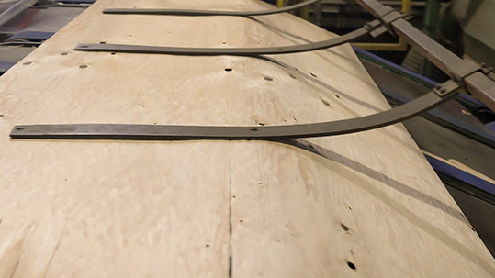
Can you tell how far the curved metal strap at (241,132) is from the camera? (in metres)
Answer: 1.29 m
